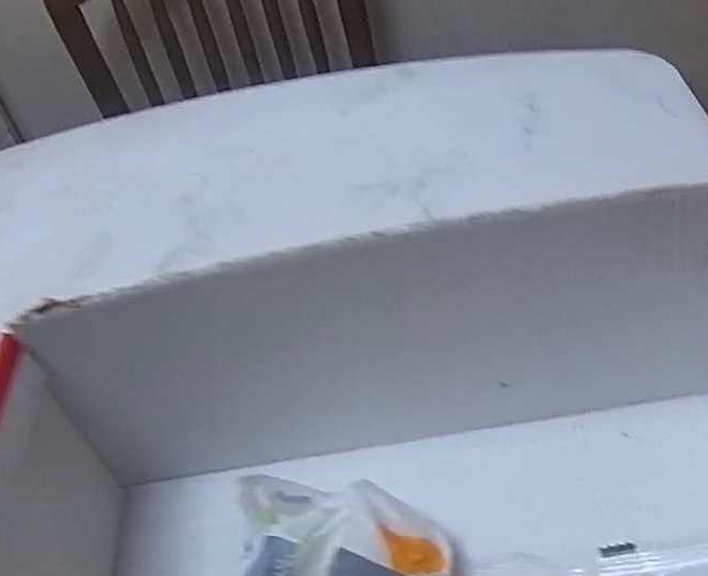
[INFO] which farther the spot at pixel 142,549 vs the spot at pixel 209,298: spot at pixel 142,549
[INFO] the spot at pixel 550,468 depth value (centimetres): 31.1
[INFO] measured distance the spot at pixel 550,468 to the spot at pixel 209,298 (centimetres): 14.9
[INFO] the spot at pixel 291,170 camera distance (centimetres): 51.7
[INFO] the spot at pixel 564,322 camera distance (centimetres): 29.0
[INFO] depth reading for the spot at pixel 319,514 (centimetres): 26.2
